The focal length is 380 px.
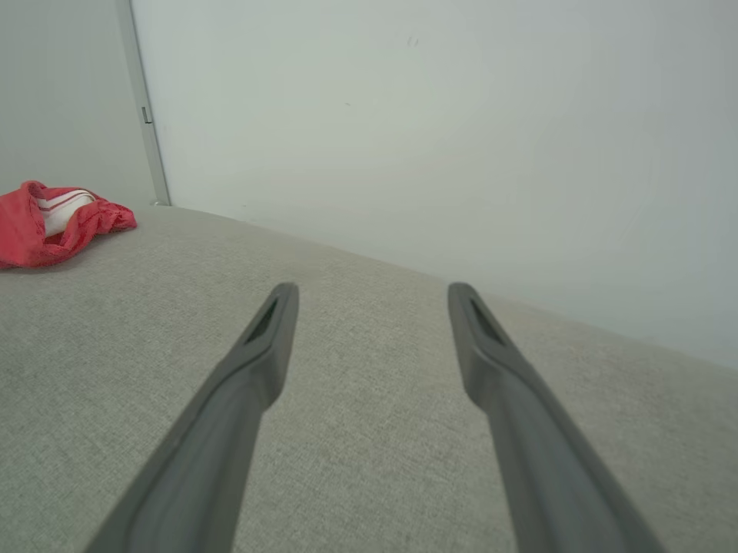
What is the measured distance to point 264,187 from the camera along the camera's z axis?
775 millimetres

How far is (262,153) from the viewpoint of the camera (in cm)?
74.4

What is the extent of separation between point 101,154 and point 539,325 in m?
0.929

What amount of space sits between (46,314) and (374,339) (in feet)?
0.919

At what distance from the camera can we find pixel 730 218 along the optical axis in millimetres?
414

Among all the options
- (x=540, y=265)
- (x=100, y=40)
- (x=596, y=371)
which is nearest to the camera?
(x=596, y=371)

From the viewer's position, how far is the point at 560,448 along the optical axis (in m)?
0.061

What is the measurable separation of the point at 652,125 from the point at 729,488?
15.28 inches

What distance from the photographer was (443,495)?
193mm

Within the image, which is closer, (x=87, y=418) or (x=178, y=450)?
(x=178, y=450)

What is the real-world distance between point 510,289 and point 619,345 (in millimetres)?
249

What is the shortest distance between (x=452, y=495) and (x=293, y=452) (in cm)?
8.9

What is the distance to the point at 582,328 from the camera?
0.356 metres

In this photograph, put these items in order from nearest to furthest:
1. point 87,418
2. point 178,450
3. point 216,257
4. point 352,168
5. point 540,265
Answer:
1. point 178,450
2. point 87,418
3. point 216,257
4. point 540,265
5. point 352,168

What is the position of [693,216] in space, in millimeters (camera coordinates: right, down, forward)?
(386, -72, 432)

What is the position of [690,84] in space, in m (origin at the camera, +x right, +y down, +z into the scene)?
(0.352, -0.210, 0.390)

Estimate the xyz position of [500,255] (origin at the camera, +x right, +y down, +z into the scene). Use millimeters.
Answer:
(200, -33, 570)

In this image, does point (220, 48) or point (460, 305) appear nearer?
point (460, 305)

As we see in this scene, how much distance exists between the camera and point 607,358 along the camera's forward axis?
0.311m

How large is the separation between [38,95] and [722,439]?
42.14 inches

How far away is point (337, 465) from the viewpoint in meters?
0.205

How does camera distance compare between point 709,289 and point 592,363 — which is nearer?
point 592,363

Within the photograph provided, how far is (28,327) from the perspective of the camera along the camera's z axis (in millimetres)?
293
